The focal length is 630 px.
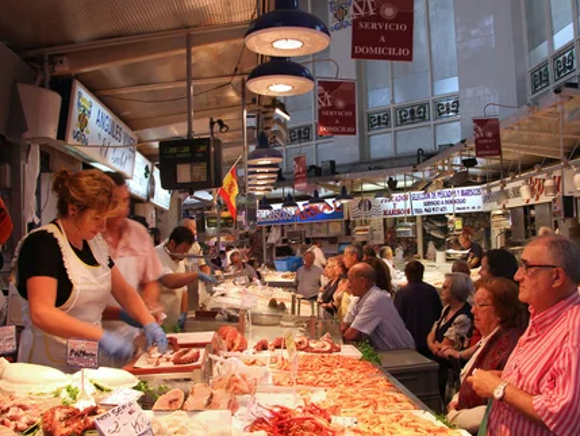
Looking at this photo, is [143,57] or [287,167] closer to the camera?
[143,57]

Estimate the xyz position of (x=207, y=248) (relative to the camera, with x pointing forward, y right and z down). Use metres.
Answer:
(13.38, -1.73, 0.64)

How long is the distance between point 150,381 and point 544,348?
1790 millimetres

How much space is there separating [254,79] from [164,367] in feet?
9.54

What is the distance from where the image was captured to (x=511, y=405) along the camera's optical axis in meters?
2.61

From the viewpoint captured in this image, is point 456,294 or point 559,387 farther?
point 456,294

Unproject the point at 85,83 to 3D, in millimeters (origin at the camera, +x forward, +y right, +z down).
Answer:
(8107, -2590, -1709)

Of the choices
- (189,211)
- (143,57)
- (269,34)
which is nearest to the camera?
(269,34)

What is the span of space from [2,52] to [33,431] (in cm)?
463

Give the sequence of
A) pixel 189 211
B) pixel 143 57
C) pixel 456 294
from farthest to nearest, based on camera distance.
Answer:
pixel 189 211
pixel 143 57
pixel 456 294

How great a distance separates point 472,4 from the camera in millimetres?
19566

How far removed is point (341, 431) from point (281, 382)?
0.89m

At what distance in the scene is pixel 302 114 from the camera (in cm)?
2539

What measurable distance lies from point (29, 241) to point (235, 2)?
12.6 feet

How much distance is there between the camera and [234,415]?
2.75 m

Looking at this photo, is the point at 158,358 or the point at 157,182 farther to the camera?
the point at 157,182

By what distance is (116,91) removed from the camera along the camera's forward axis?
8.61 metres

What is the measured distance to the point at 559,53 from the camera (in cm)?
1511

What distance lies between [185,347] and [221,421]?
115 centimetres

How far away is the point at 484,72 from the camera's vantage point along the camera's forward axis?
19.3 meters

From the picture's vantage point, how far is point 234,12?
6.62 m

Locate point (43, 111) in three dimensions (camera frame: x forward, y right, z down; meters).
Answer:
(6.41, -2.46, -1.06)

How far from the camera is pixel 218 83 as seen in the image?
9.51 metres
